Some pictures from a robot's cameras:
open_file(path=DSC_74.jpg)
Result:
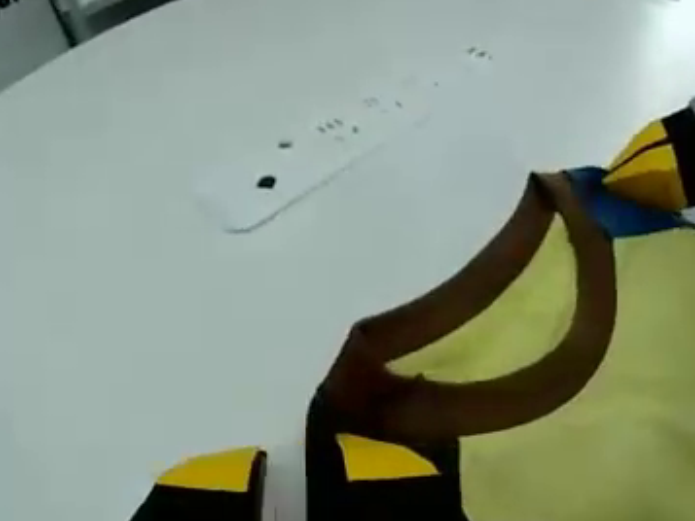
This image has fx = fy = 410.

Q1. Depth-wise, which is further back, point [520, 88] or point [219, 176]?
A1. point [520, 88]

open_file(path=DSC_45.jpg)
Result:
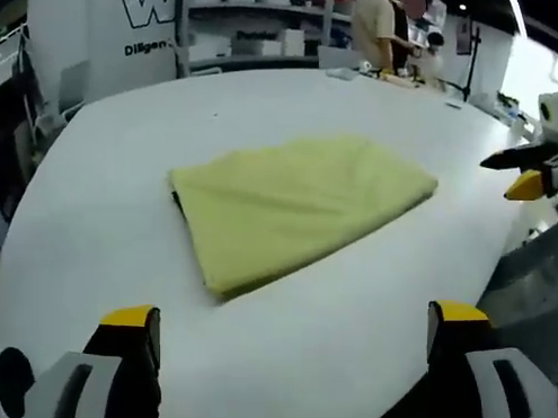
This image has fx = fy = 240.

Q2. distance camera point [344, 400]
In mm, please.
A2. 131

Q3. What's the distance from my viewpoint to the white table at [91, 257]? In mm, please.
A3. 209

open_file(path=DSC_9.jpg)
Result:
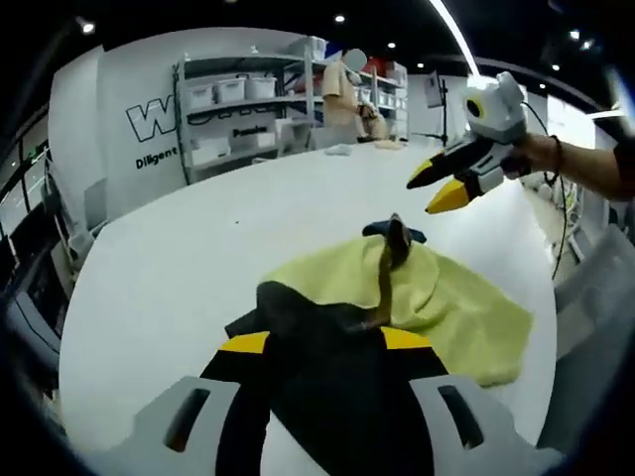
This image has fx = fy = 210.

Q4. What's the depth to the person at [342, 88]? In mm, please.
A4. 1354

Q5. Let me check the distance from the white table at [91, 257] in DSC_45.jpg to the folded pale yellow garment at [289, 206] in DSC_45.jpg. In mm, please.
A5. 248

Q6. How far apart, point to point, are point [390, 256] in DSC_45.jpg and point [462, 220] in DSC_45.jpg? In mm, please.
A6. 167

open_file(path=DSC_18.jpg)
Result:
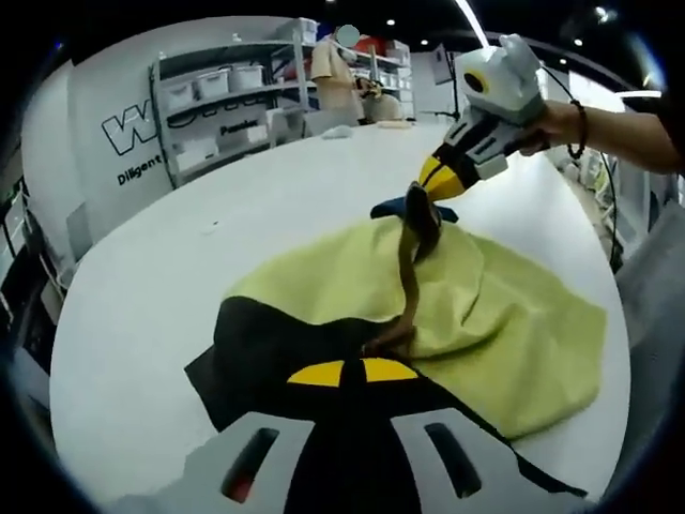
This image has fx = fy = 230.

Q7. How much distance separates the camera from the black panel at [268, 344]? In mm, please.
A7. 112

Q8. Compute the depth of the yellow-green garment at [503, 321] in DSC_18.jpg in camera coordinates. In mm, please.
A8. 119

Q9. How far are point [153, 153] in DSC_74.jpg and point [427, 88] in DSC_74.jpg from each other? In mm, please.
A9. 200

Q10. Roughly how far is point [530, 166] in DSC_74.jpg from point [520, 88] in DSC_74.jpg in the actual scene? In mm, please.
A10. 101

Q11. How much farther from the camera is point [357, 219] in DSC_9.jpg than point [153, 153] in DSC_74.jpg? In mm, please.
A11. 147

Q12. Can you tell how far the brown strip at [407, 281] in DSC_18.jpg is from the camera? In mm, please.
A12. 165

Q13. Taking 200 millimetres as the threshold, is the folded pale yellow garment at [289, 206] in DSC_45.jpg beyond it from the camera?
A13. Yes

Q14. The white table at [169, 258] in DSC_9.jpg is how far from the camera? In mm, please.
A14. 323

